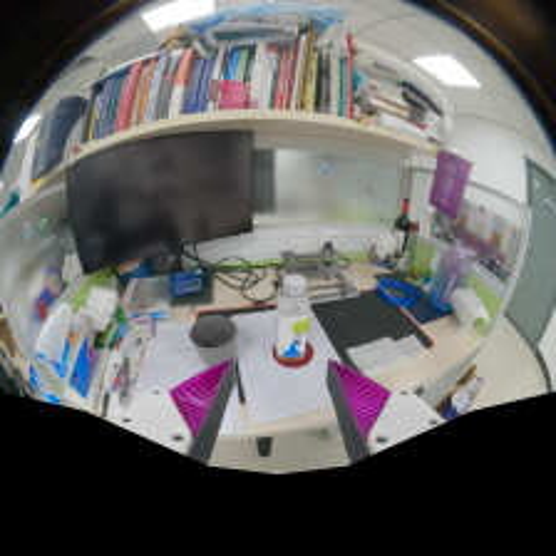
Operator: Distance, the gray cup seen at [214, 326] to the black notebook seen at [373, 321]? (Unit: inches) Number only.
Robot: 18.4
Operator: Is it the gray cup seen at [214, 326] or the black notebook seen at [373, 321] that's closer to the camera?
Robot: gray cup
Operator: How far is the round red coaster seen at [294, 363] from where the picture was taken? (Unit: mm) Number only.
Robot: 484
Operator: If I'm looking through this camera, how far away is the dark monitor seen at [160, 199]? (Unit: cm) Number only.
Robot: 56.1
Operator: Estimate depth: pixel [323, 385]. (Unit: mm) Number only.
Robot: 432
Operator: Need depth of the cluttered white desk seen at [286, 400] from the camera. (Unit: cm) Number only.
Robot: 40.1
